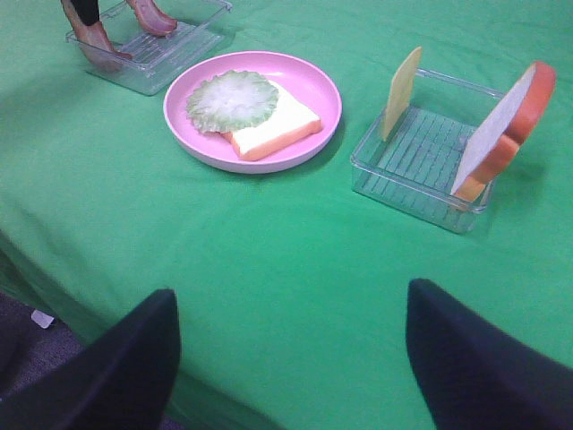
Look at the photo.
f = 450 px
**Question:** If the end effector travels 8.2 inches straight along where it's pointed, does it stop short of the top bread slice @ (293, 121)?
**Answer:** Yes

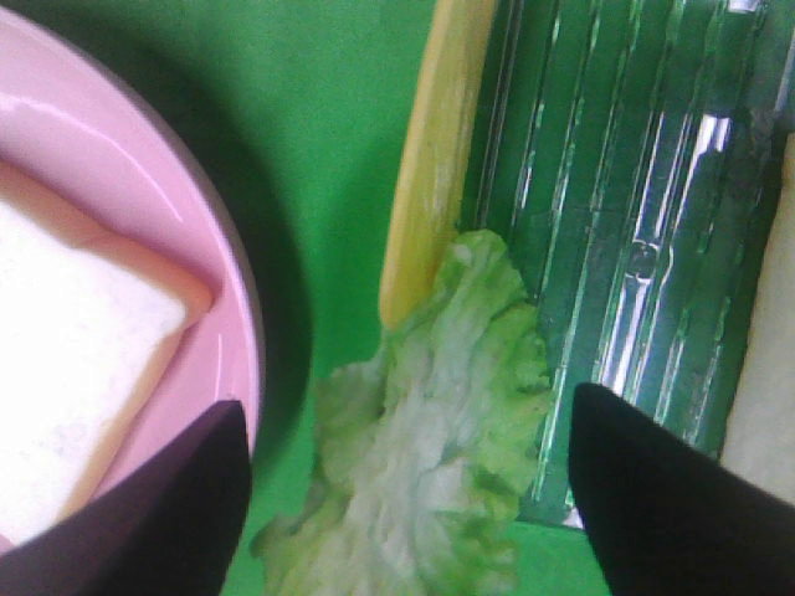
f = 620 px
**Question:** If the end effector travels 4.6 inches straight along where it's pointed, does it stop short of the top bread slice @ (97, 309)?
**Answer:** No

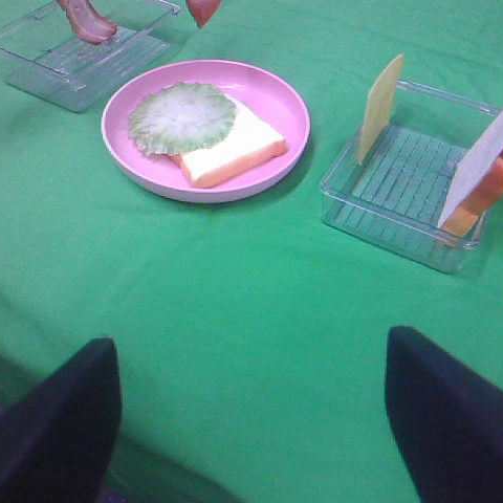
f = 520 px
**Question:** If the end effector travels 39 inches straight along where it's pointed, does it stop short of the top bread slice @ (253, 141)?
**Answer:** No

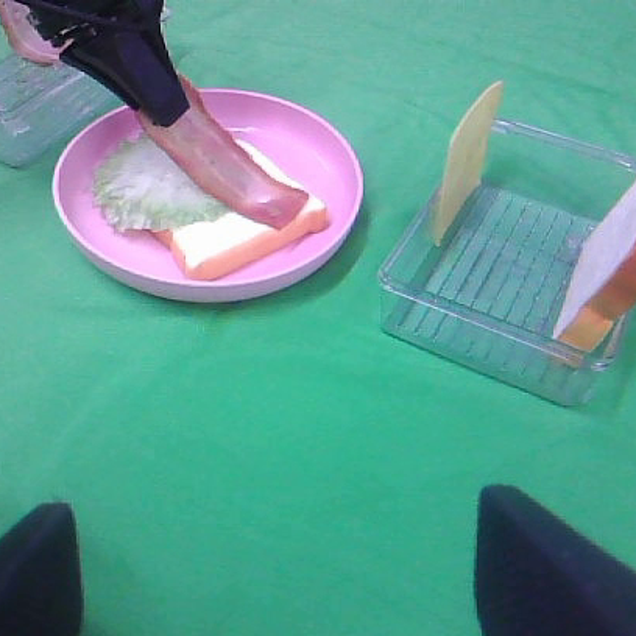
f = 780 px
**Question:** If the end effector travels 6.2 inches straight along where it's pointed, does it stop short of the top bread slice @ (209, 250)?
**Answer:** Yes

